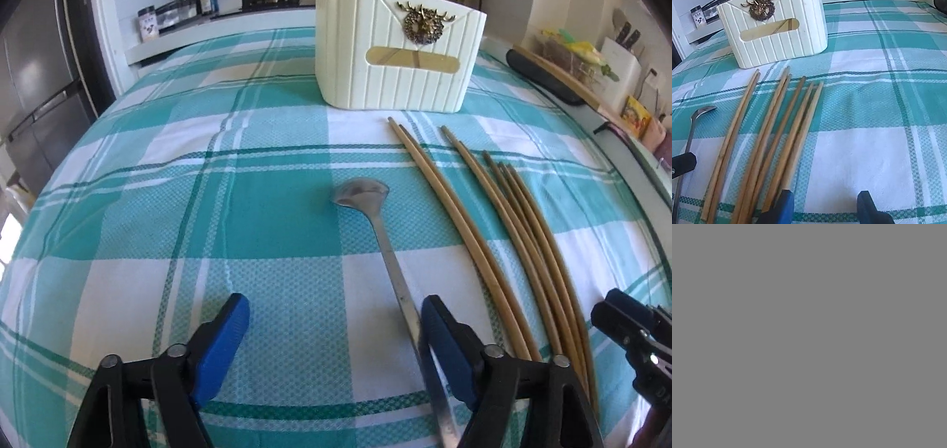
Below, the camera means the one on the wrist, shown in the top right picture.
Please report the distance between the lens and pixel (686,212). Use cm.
13.5 cm

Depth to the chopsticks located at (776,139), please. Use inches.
6.9 in

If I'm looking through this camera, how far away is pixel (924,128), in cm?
15.0 cm

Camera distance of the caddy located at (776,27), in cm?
27.4 cm

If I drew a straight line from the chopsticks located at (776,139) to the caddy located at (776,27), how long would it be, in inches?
7.2 in

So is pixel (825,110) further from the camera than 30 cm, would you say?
No

